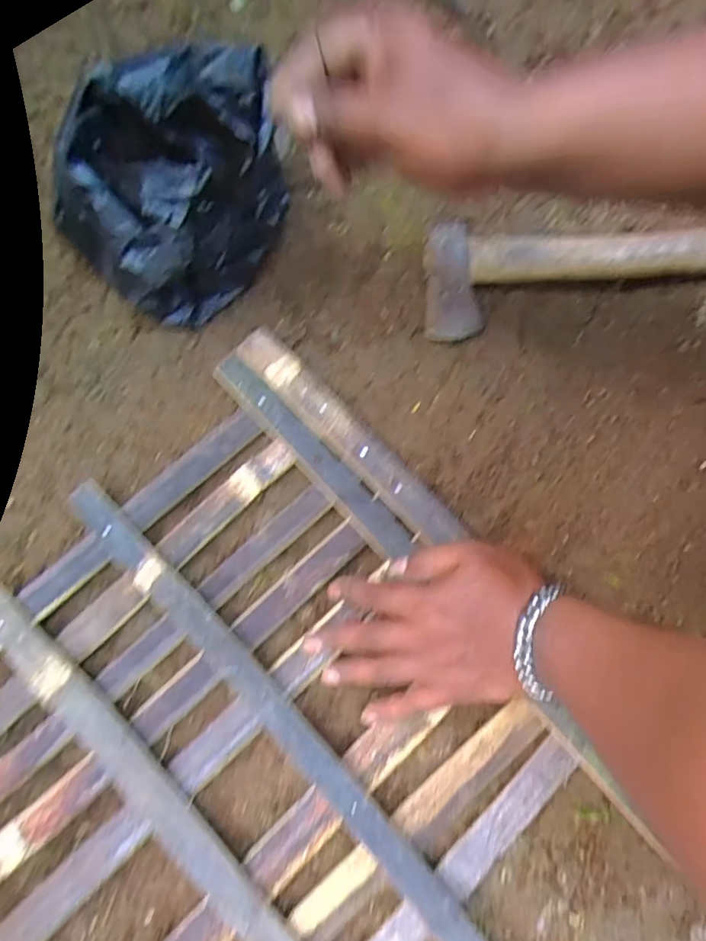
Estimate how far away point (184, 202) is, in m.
0.358
